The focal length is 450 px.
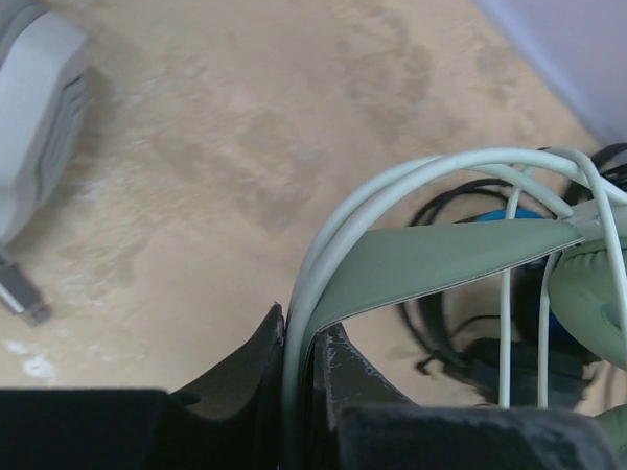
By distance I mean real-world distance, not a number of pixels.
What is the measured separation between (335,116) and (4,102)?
234 millimetres

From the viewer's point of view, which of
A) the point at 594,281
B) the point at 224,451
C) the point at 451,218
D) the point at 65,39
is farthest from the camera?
the point at 451,218

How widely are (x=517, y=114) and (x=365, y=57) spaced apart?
188mm

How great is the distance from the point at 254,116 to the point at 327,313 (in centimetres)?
25.1

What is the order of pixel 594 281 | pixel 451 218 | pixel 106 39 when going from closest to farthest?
pixel 594 281 < pixel 106 39 < pixel 451 218

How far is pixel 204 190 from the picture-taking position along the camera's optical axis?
1.067 ft

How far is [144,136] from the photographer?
12.12 inches

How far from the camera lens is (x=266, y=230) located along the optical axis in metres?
0.346

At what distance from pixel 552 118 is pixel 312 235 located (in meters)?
0.317

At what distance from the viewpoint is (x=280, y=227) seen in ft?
1.149

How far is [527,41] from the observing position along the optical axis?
461 millimetres

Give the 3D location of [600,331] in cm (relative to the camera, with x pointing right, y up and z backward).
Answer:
(13.3, -4.5, -20.0)

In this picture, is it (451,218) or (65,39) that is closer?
(65,39)

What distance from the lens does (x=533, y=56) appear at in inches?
18.41

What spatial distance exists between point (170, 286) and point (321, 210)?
12.9 cm

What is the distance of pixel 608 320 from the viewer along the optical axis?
0.634ft

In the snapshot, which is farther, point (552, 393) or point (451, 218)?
point (451, 218)

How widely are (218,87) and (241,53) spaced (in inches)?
1.25

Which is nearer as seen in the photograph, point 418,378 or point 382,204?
point 382,204

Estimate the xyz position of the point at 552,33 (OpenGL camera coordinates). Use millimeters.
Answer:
(244, 206, -447)

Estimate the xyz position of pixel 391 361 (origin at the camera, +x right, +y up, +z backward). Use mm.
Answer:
(70, -113, -397)

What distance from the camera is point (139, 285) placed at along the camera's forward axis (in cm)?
30.8

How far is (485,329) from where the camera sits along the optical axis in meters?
0.440
